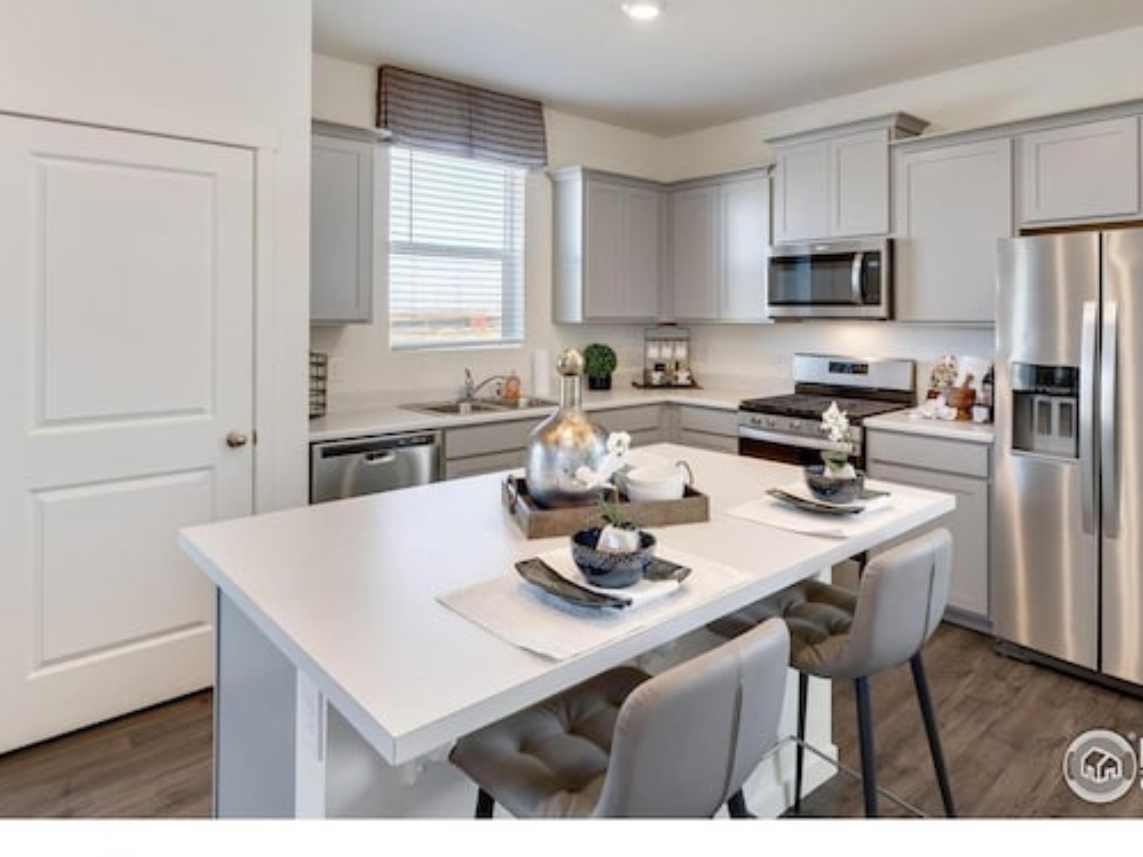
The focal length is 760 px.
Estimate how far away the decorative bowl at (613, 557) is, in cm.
132.7
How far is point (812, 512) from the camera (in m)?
1.856
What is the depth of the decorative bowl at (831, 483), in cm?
190.5
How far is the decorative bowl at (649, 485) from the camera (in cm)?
182.8
